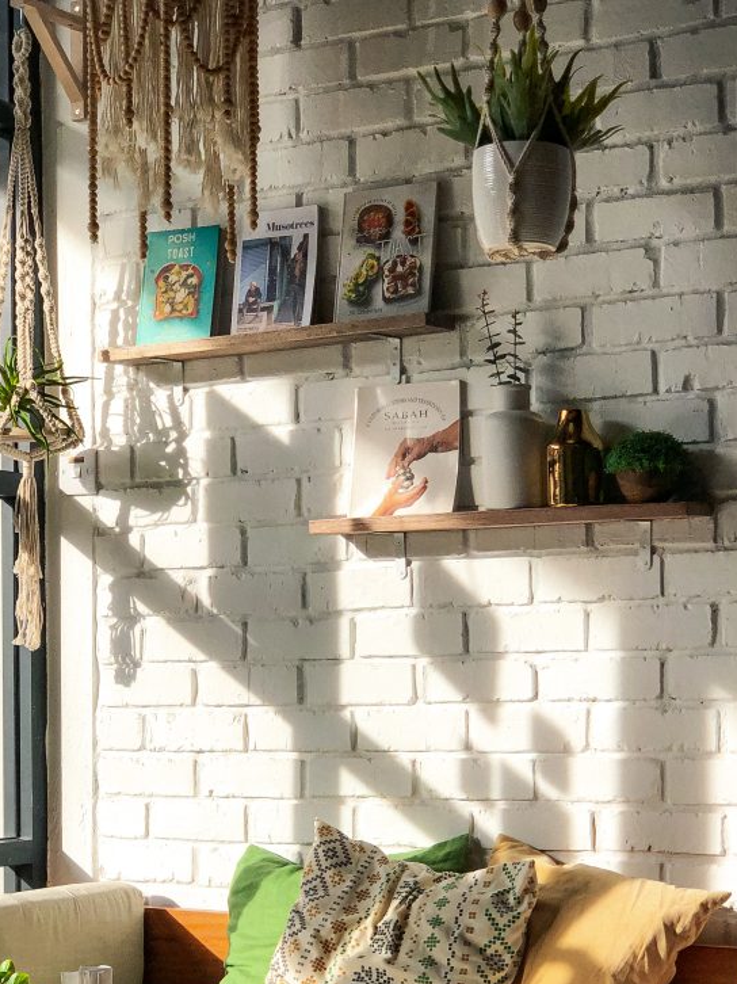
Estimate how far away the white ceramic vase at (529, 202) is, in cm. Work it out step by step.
Opposite edges: (521, 141), (521, 261)
True span ≈ 21.7 cm
Span in pixels = 261 - 141 = 120 px
Focal length ≈ 1780 px
Distance from the camera = focal length × true span / span in pixels = 1780 × 21.7 / 120 = 321.9 cm
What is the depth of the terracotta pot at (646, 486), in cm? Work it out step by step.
Opposite edges: (615, 485), (671, 485)
True span ≈ 10.8 cm
Span in pixels = 671 - 615 = 56 px
Distance from the camera = focal length × true span / span in pixels = 1780 × 10.8 / 56 = 343.3 cm
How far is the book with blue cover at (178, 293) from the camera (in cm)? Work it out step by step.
Opposite edges: (183, 228), (173, 343)
True span ≈ 26.7 cm
Span in pixels = √((183 - 173)² + (343 - 228)²) = 115 px
Distance from the camera = focal length × true span / span in pixels = 1780 × 26.7 / 115 = 413.3 cm
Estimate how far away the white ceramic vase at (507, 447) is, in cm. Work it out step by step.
Opposite edges: (507, 383), (507, 510)
True span ≈ 25.8 cm
Span in pixels = 510 - 383 = 127 px
Distance from the camera = focal length × true span / span in pixels = 1780 × 25.8 / 127 = 361.6 cm
